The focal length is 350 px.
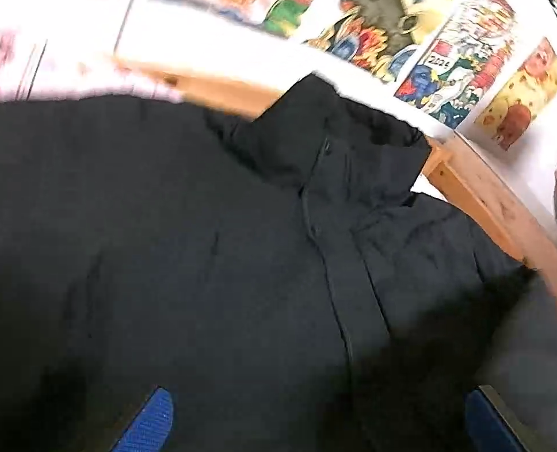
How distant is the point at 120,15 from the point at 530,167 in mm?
1330

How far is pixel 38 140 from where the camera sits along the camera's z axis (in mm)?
186

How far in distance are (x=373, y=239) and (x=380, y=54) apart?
1.522 feet

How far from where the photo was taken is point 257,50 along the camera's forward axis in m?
0.575

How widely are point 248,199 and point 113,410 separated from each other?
0.677 ft

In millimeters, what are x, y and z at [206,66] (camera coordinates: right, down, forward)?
(-128, -280, 566)

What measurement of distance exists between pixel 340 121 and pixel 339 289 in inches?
8.64

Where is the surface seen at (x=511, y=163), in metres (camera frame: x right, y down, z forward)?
(0.783, -0.252, 1.022)

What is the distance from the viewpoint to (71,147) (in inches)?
8.14

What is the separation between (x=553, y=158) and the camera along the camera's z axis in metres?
1.077

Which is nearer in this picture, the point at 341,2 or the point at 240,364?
the point at 240,364

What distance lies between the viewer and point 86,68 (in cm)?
27.3

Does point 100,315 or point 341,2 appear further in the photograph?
point 341,2

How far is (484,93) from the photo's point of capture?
0.776m

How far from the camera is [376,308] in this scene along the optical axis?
0.304 m

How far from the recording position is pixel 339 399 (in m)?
0.216

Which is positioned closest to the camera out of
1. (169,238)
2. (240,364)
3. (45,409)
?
(45,409)

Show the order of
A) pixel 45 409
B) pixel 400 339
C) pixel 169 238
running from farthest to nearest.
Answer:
pixel 400 339
pixel 169 238
pixel 45 409

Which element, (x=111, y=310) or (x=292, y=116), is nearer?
(x=111, y=310)

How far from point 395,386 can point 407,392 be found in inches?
0.50

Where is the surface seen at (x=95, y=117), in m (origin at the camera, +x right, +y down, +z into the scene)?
(-0.140, -0.087, 0.237)

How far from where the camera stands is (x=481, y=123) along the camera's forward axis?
33.82 inches

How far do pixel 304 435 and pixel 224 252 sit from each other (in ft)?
0.458
